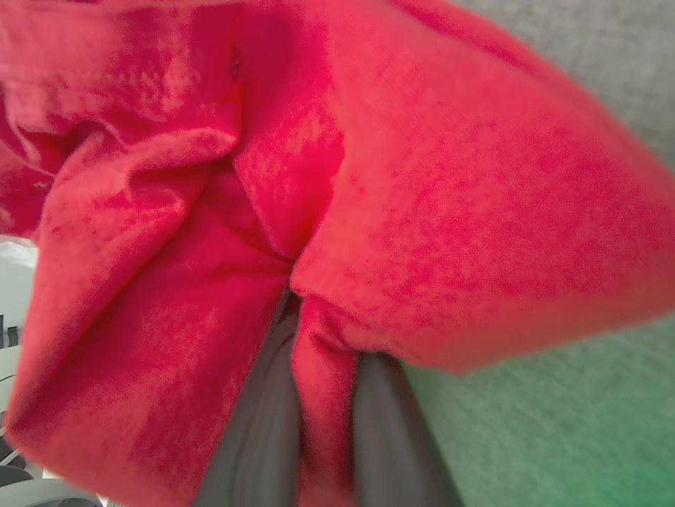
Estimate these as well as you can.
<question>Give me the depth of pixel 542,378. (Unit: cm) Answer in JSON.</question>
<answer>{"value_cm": 7.1}</answer>
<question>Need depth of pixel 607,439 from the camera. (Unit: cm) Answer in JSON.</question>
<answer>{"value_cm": 6.6}</answer>
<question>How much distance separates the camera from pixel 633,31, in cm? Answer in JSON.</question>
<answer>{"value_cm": 5.7}</answer>
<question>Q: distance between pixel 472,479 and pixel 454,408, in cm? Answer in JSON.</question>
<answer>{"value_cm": 1.8}</answer>
